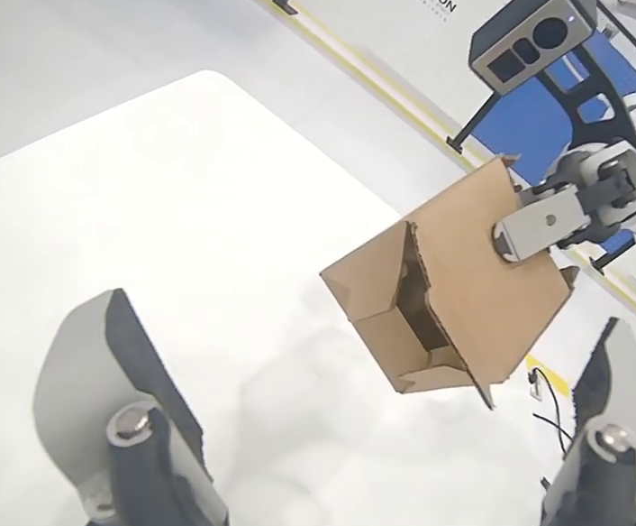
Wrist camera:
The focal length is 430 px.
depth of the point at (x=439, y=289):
170 mm
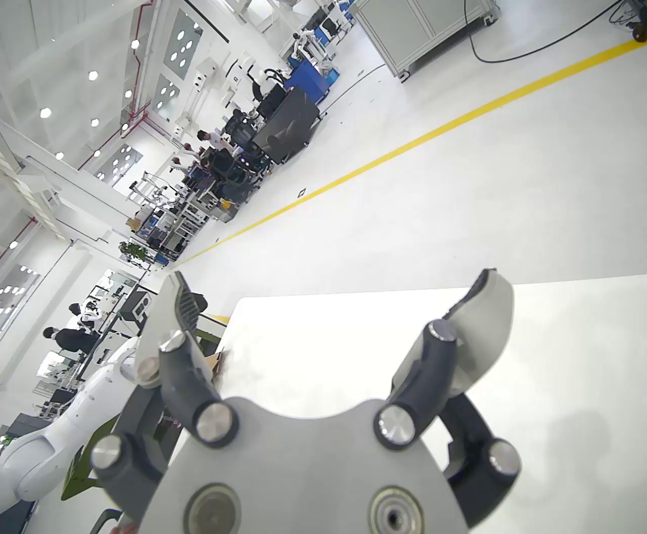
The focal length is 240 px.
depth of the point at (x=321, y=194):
2518 mm
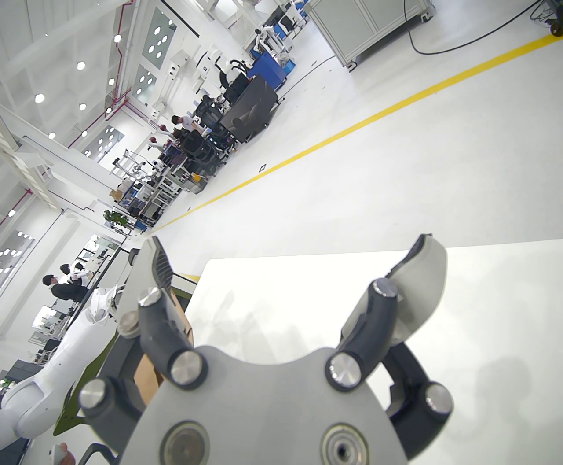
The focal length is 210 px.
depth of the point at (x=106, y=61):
5709 mm
